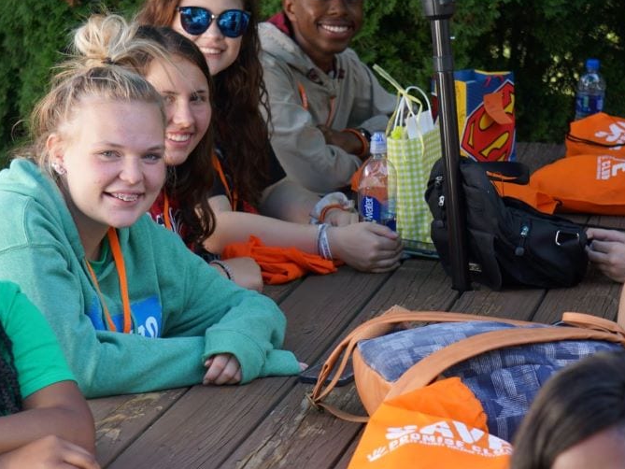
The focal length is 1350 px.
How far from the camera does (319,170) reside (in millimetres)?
4771

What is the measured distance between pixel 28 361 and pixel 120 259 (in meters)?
0.54

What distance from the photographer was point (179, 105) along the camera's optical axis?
365 centimetres

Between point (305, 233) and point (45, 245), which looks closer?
point (45, 245)

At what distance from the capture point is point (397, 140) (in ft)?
13.3

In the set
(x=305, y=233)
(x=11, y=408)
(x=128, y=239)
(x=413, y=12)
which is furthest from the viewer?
(x=413, y=12)

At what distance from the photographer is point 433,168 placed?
152 inches

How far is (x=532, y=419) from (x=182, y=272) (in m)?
1.75

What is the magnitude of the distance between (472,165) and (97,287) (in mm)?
1178

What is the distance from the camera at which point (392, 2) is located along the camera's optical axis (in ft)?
20.2

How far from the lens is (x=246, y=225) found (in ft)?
13.6

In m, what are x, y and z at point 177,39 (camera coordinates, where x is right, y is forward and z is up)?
(-0.37, 3.70, 0.53)

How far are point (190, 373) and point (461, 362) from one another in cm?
81

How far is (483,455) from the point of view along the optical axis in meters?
2.34

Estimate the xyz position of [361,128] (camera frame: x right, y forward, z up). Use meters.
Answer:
(0.19, 5.32, 0.42)

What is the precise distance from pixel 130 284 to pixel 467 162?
112 centimetres

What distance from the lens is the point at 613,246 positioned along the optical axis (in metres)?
3.78

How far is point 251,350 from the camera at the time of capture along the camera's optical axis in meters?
3.14

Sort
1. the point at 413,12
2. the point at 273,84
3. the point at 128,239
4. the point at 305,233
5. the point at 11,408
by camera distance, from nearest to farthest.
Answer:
the point at 11,408
the point at 128,239
the point at 305,233
the point at 273,84
the point at 413,12

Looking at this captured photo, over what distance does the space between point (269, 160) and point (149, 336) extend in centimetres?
146

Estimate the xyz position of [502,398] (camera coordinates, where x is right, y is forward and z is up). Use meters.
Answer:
(0.35, 2.52, -0.31)

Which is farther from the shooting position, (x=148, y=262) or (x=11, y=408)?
(x=148, y=262)

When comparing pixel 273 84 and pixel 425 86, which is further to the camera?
pixel 425 86
